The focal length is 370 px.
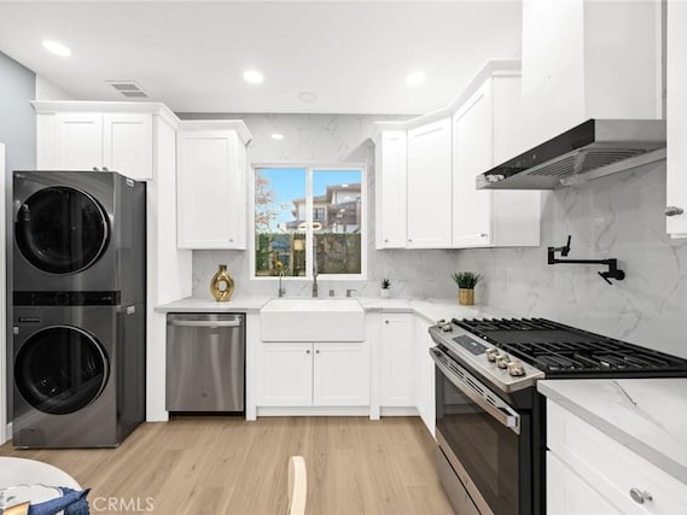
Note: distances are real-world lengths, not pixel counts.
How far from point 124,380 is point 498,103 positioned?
3124 millimetres

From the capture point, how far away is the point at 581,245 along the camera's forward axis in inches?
77.5

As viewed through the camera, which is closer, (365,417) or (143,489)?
(143,489)

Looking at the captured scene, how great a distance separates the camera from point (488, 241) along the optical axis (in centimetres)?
231

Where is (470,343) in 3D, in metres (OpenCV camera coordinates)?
(0.60, 0.41, 1.76)

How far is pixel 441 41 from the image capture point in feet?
8.09

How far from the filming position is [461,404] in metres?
1.77

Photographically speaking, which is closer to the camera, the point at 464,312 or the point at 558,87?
the point at 558,87

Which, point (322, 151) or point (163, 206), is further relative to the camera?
point (322, 151)

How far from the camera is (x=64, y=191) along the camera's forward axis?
7.88ft

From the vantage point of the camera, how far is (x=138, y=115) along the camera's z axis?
2.85 metres

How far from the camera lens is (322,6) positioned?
6.93 feet

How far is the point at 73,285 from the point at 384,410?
8.20 ft

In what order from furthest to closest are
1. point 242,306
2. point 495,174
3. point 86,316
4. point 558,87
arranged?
point 242,306
point 86,316
point 495,174
point 558,87

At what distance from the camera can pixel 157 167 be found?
2.88 metres

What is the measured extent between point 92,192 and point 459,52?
8.90ft

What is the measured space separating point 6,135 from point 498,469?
360 centimetres

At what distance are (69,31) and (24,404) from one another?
8.17ft

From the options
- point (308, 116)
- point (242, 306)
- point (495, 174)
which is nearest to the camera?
point (495, 174)

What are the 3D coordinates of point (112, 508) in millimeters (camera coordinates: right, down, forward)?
(-1222, 1329, 1887)

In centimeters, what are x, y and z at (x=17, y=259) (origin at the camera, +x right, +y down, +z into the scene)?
(-218, 2, 236)

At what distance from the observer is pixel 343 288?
3.70 m

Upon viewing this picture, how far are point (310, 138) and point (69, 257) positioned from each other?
2325 mm
